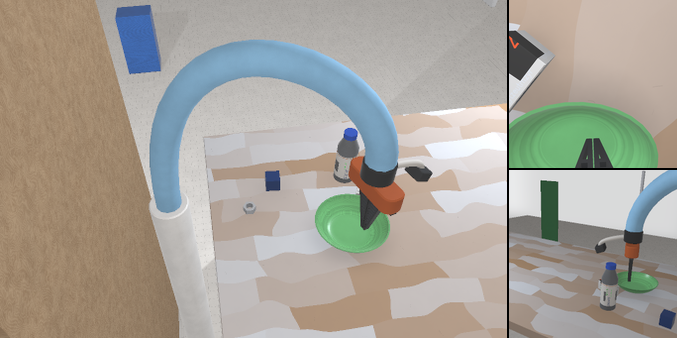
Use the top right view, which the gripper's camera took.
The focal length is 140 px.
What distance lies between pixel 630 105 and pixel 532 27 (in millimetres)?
117

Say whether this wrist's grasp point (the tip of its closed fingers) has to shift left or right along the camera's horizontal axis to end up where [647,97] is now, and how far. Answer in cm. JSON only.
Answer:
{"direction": "right", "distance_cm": 5.6}

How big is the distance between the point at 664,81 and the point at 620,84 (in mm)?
43

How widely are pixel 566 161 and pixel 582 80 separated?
0.345ft

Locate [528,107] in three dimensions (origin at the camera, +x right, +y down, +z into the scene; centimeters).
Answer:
(-6.5, 2.4, 13.8)

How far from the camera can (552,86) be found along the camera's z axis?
130 mm

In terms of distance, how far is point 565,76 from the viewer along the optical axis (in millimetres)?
127

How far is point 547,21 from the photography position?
0.357 feet

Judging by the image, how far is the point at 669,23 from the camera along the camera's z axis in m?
0.115

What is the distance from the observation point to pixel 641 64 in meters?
0.127

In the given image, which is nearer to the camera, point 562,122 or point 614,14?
point 614,14

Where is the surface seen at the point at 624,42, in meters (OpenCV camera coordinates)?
(0.028, -0.036, 0.118)

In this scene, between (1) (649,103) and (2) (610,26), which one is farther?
(1) (649,103)

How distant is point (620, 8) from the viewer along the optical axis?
0.108 m

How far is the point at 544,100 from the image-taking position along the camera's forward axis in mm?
136

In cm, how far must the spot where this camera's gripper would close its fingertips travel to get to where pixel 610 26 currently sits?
11.0

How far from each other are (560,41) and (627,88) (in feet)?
0.254

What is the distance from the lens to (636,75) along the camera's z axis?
5.17 inches

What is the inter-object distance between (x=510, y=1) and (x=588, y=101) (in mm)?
105

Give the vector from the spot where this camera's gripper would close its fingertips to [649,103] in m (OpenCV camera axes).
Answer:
(0.060, -0.037, 0.009)

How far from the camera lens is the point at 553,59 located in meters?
0.121

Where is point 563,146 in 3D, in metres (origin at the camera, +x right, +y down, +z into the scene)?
(-0.034, 0.071, 0.155)

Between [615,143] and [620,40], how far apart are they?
0.113m
